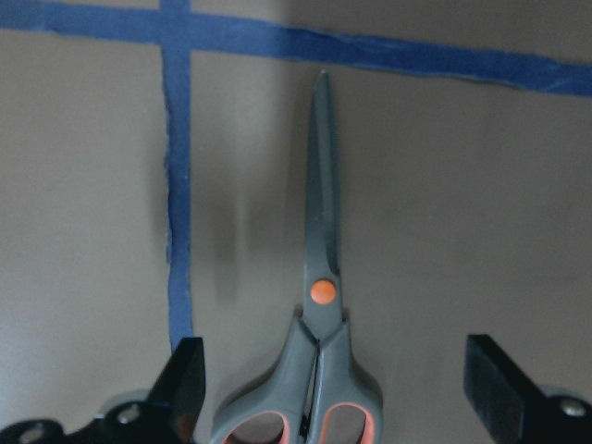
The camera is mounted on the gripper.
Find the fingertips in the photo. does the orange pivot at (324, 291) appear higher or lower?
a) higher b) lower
a) higher
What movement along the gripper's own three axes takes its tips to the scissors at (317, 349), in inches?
0.2 inches to the left, 0.0 inches up, 1.0 inches forward
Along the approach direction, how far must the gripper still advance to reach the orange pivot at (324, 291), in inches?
0.5 inches
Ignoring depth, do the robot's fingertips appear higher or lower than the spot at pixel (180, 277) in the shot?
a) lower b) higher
a) lower
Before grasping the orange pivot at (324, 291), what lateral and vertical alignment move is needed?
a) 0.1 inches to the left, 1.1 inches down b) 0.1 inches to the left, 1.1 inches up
b) 0.1 inches to the left, 1.1 inches up
